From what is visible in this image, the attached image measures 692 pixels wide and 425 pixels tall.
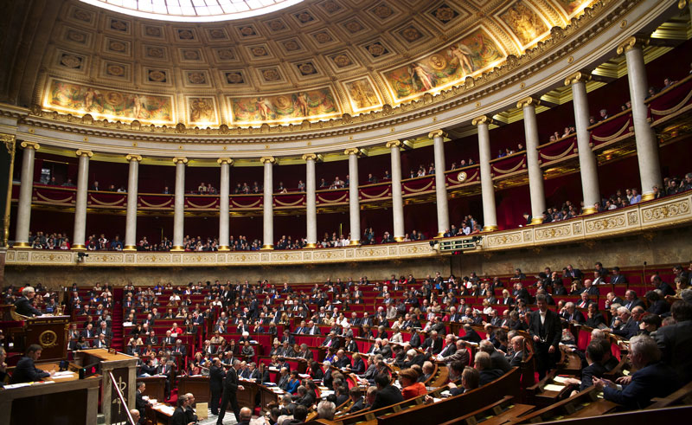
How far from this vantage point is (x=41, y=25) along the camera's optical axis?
961 cm

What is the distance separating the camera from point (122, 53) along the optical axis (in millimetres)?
27000

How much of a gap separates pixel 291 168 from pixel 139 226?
10763mm

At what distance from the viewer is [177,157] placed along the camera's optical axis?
2898cm

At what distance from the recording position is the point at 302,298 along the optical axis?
872 inches

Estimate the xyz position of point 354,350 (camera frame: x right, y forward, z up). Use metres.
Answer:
(0.24, 14.11, -4.08)

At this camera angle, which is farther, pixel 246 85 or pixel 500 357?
pixel 246 85

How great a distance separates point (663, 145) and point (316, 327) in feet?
49.2

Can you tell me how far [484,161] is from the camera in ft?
74.4

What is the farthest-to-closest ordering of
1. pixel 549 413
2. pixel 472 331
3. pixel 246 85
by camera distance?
pixel 246 85 > pixel 472 331 > pixel 549 413

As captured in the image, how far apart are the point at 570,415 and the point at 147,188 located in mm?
32088

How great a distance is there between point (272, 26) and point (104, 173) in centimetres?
1494

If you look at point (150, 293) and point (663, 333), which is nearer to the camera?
point (663, 333)

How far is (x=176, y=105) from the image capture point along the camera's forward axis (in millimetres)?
29391

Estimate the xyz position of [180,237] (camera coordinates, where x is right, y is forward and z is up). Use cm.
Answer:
(-965, 2792, -146)

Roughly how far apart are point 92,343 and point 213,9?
18.0m

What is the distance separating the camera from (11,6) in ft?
26.7

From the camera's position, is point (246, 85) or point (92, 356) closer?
point (92, 356)

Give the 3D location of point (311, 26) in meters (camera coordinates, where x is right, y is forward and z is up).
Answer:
(-1.81, 25.41, 9.86)

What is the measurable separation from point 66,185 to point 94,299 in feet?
28.6

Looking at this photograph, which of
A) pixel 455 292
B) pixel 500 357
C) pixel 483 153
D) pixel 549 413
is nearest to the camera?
pixel 549 413

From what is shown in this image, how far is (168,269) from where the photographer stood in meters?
27.6

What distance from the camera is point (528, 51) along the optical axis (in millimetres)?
20375
